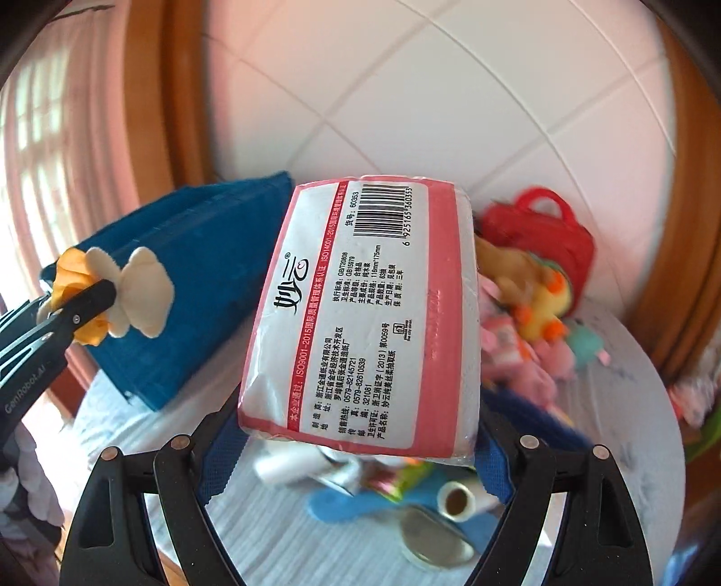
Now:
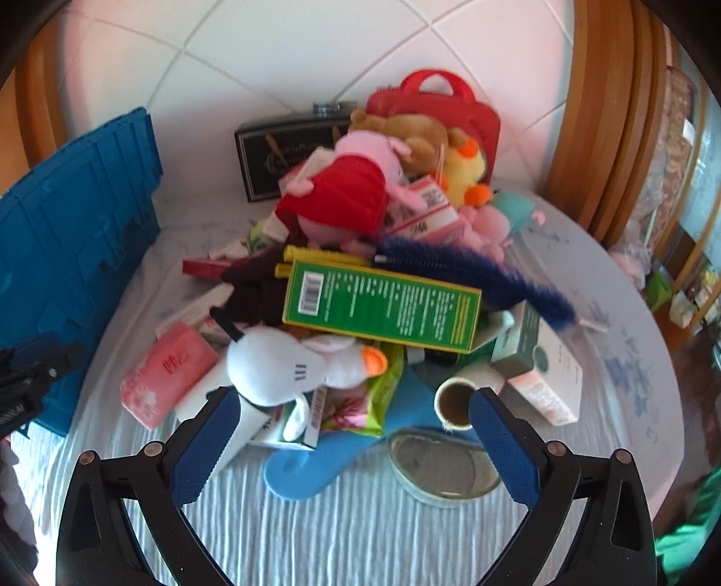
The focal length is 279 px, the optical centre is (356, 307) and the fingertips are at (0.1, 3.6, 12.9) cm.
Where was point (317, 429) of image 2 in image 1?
[359, 484]
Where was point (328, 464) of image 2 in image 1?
[355, 508]
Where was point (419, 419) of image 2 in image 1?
[428, 501]
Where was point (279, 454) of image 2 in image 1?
[327, 490]
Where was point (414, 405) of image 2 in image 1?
[429, 491]
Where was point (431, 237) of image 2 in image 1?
[487, 374]
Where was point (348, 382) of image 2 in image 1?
[391, 463]
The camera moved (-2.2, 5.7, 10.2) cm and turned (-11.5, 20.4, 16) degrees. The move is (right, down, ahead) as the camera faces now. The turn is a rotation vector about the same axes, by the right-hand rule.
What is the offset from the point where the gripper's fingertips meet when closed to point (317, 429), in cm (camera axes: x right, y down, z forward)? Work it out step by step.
In image 1: (359, 484)
Lens distortion: too large to triangulate
Estimated depth ~ 22.5 cm
Right of the camera ~ -3.3 cm
Down from the camera ~ 10.6 cm
Offset = (right, down, depth) - fingertips = (-3.3, 10.6, 22.5) - (0.1, 3.6, 12.9) = (-3.4, 7.0, 9.6) cm
If I closed now, would that point be between the fingertips? no
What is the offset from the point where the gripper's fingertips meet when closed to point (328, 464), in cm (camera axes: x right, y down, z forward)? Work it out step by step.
In image 1: (355, 508)
Lens distortion: too large to triangulate
Estimated depth ~ 22.0 cm
Right of the camera ~ -2.5 cm
Down from the camera ~ 14.1 cm
Offset = (right, down, depth) - fingertips = (-2.5, 14.1, 22.0) - (0.1, 3.6, 12.9) = (-2.6, 10.5, 9.1) cm
If I closed now, would that point be between the fingertips? no
